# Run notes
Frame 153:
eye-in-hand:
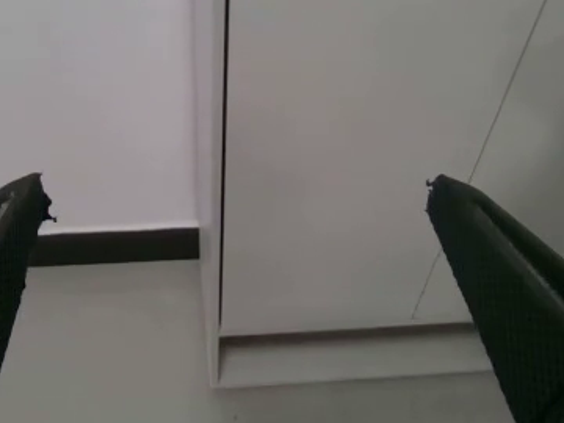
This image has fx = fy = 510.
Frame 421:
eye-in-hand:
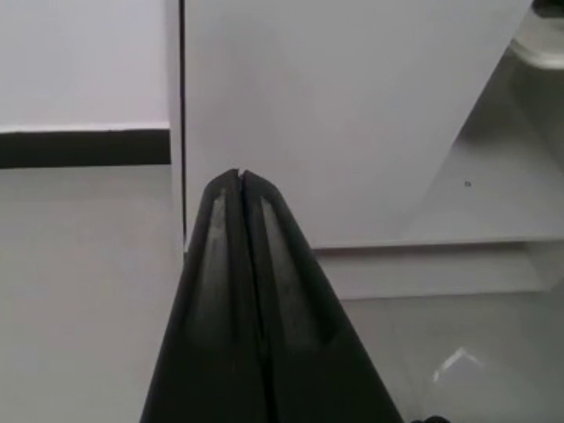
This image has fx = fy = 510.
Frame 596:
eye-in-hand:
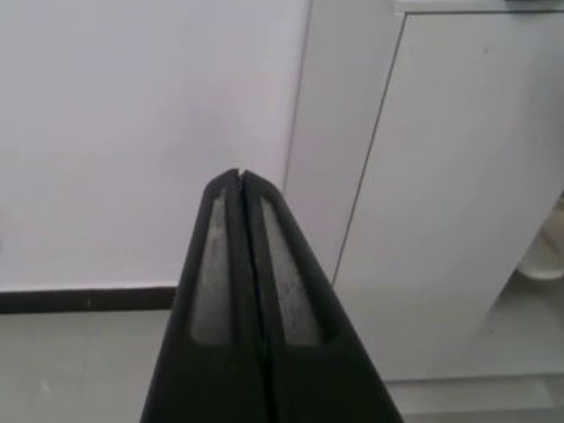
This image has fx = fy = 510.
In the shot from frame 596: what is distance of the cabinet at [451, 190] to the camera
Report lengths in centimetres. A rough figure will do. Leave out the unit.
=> 65
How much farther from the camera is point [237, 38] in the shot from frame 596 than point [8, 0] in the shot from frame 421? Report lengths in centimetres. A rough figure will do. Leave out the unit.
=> 19
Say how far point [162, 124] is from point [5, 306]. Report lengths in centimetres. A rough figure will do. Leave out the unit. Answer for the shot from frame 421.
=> 36
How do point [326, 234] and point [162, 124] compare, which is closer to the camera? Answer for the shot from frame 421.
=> point [326, 234]
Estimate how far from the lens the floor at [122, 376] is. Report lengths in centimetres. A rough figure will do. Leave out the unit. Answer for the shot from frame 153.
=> 77
